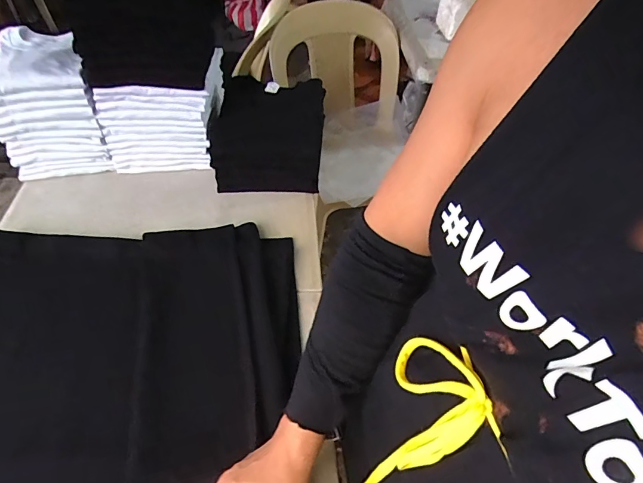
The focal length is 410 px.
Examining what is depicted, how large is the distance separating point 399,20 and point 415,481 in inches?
59.78

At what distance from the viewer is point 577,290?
187 mm

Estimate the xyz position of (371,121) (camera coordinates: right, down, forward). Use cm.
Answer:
(19.7, -47.6, 162.5)

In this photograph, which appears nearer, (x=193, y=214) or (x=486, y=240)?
(x=486, y=240)

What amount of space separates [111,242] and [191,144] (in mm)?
263

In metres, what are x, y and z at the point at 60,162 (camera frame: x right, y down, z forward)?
(-0.545, -0.164, 0.820)

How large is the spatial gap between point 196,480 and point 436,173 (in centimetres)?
43.1

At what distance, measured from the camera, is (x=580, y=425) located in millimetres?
182

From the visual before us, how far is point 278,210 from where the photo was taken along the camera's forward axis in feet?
2.609

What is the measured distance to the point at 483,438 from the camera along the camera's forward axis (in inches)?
10.06

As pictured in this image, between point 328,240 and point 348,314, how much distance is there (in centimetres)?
139.5

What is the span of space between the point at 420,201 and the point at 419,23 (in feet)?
4.426

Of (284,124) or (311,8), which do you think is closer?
(284,124)

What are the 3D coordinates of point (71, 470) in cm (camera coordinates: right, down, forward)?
(-29.6, 27.0, 46.5)

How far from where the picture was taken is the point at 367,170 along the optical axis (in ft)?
4.503

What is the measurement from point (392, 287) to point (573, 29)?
235 millimetres

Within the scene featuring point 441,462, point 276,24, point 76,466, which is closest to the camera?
point 441,462

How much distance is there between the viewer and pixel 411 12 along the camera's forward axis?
1461 millimetres

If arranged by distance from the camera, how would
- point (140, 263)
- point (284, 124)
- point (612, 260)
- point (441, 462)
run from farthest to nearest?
point (284, 124) → point (140, 263) → point (441, 462) → point (612, 260)

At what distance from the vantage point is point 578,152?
180mm

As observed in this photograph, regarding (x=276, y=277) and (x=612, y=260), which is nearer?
(x=612, y=260)

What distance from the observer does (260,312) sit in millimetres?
685

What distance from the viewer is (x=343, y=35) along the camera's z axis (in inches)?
55.70
